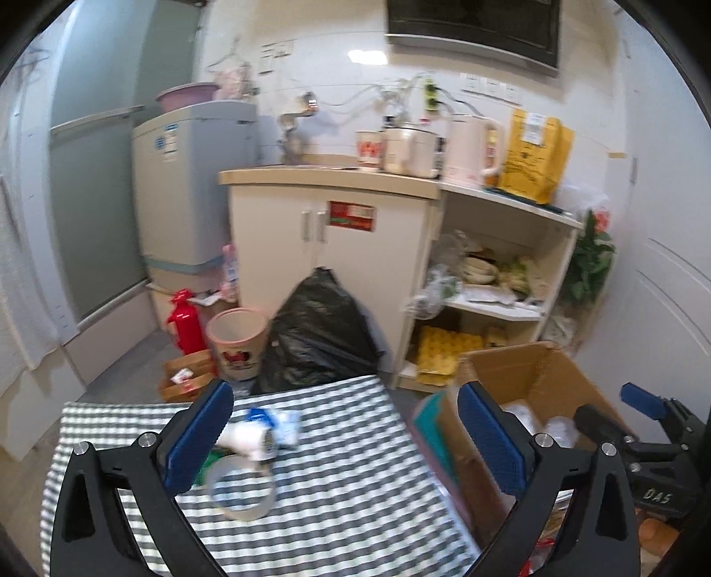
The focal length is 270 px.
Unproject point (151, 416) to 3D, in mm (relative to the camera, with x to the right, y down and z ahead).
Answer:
(-298, 173, 318)

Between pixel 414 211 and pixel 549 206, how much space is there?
18.59 inches

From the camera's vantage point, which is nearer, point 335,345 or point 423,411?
point 423,411

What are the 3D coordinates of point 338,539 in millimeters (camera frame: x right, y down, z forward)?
(-7, 256, 218)

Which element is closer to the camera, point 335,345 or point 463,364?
point 463,364

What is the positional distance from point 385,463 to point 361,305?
648 millimetres

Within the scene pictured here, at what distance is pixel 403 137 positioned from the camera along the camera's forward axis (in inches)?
25.05

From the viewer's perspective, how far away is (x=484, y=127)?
0.617m

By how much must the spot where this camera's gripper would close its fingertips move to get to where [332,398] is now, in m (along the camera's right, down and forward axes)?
(-0.019, 0.107, 0.267)

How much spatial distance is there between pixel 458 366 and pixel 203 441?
34.5 centimetres

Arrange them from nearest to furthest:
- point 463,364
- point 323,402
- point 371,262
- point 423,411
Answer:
point 463,364, point 323,402, point 423,411, point 371,262

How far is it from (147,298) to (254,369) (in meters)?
0.753

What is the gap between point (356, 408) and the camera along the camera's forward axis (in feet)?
1.254

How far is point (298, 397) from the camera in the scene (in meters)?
0.395

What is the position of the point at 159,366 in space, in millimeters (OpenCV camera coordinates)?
(-870, 291, 1048)

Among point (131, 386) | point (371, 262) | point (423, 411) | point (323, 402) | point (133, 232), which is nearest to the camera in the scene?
point (323, 402)

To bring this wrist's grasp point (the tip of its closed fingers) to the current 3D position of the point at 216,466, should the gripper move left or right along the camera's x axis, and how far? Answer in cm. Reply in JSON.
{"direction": "left", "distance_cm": 15.7}

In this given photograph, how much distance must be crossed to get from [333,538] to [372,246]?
29.16 inches

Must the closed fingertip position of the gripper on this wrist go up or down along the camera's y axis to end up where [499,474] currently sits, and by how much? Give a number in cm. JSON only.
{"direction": "down", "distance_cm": 2.0}

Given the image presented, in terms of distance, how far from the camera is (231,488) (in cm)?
25.7

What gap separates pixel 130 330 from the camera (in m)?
1.090

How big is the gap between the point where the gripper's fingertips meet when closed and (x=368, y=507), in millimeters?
236

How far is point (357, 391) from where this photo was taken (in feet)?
1.338

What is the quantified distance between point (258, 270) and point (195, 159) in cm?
49.5

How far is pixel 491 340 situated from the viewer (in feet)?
3.590

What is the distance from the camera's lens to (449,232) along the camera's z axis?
0.858 meters

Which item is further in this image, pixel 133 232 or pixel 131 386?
pixel 133 232
